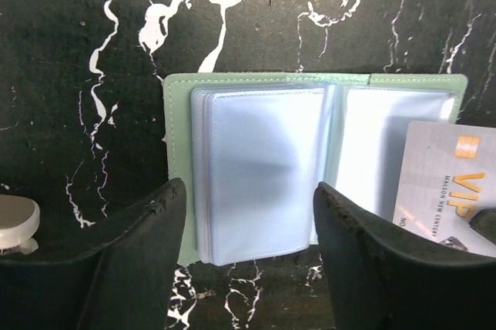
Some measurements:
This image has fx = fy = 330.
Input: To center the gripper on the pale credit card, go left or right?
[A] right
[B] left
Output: [A]
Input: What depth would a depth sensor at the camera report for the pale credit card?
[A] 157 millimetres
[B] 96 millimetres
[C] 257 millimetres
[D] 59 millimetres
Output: [A]
